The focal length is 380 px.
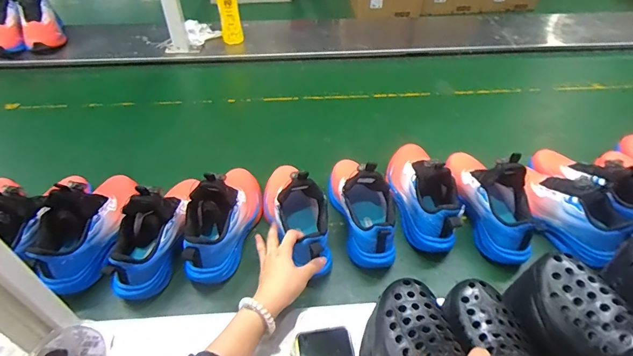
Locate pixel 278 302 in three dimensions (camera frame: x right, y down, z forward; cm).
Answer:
(-5.1, 16.4, 49.8)

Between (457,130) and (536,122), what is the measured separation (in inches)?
8.48

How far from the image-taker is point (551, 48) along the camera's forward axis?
1237mm

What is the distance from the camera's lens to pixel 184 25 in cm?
114.3

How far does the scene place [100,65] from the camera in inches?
43.13

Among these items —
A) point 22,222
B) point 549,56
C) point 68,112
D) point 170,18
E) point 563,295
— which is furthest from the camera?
point 549,56

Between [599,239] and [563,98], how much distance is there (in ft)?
1.847

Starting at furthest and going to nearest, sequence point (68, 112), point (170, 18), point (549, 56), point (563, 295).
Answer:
point (549, 56) → point (170, 18) → point (68, 112) → point (563, 295)

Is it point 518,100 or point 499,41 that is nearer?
point 518,100

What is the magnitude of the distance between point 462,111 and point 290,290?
0.754 meters

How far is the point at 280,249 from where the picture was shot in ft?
1.829

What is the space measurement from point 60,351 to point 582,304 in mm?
601

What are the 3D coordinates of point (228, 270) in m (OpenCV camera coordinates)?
(-0.147, 0.153, 0.628)

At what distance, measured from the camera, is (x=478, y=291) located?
46.6cm

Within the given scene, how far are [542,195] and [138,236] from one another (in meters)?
0.714

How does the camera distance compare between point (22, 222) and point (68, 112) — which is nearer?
point (22, 222)

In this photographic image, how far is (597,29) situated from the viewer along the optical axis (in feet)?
4.931

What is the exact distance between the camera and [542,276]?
469 mm

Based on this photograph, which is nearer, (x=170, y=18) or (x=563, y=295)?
(x=563, y=295)

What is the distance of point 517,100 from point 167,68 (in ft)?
3.336

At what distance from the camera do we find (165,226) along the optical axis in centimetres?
59.6

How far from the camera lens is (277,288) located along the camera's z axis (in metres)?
0.504

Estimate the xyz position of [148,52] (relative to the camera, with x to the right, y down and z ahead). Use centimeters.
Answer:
(-50.5, -37.6, 114.1)
